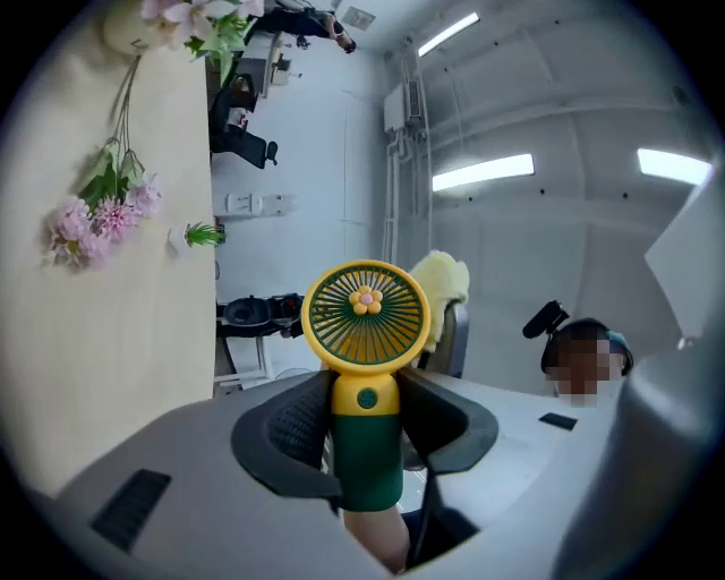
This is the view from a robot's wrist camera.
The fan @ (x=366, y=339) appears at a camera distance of 0.09 m.
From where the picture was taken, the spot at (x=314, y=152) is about 2.37 m away.
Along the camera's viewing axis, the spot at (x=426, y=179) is 2.80 m out.
